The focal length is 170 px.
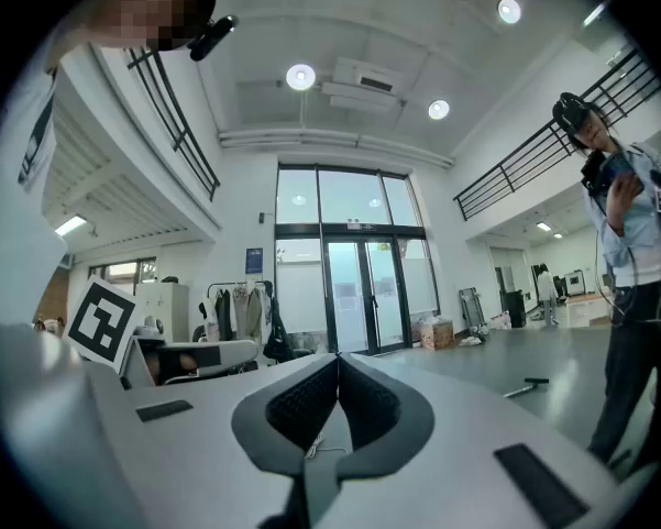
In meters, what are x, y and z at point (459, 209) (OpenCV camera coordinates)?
(3.661, -1.620, 3.945)

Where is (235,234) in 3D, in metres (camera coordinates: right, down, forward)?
(-1.724, -0.551, 2.819)

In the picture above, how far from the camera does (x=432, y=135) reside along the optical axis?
4.011 m

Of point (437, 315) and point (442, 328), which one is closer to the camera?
point (442, 328)

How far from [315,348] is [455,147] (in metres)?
6.273

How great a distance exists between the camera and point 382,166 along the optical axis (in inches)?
159.87

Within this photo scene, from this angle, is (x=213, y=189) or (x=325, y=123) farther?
(x=325, y=123)

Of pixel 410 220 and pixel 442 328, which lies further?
pixel 410 220

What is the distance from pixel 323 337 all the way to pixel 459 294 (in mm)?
3157

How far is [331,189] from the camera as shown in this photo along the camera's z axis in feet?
12.322

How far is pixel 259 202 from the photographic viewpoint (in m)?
3.062

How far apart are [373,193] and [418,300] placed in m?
2.800

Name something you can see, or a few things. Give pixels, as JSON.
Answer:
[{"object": "thin dark rod", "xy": [537, 381]}]

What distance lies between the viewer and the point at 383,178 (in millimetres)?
4158

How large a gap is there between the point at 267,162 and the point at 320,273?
9.165 ft

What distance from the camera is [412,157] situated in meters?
3.944

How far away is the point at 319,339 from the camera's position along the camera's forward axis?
2847mm

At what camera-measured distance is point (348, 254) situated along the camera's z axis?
10.991 ft
